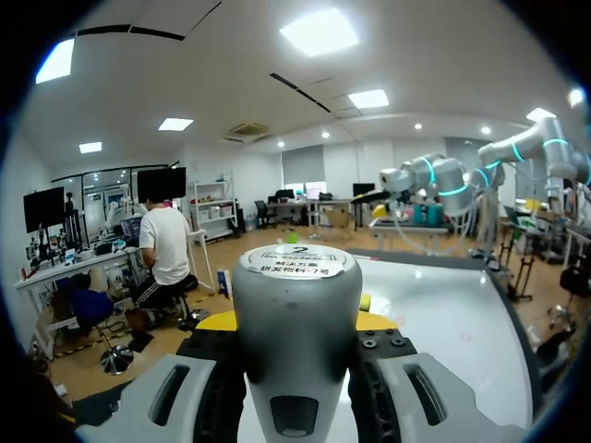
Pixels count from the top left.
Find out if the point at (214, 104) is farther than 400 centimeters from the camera no
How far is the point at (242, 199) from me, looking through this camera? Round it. 534 centimeters
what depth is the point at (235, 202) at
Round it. 494 centimeters
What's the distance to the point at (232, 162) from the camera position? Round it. 497 centimeters
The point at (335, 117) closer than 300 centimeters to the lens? no
